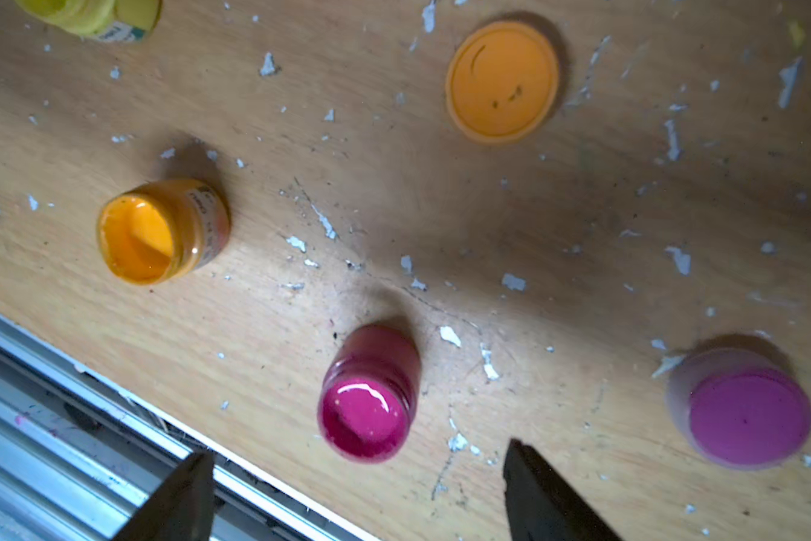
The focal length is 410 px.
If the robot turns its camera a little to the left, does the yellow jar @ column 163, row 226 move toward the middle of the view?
yes

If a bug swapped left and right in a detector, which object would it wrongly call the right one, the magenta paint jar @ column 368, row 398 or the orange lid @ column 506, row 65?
the magenta paint jar

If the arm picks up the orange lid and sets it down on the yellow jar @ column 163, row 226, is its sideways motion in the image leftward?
yes

